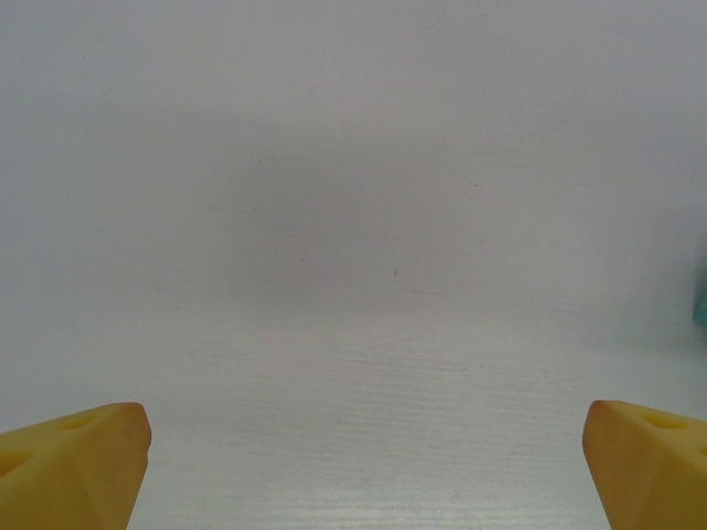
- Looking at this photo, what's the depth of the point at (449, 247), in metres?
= 0.224
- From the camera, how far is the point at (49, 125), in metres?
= 0.213
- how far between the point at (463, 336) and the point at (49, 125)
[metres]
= 0.231
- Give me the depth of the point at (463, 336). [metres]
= 0.217
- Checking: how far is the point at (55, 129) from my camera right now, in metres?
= 0.213
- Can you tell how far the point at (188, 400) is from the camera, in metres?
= 0.198
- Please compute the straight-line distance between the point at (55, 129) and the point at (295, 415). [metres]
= 0.183
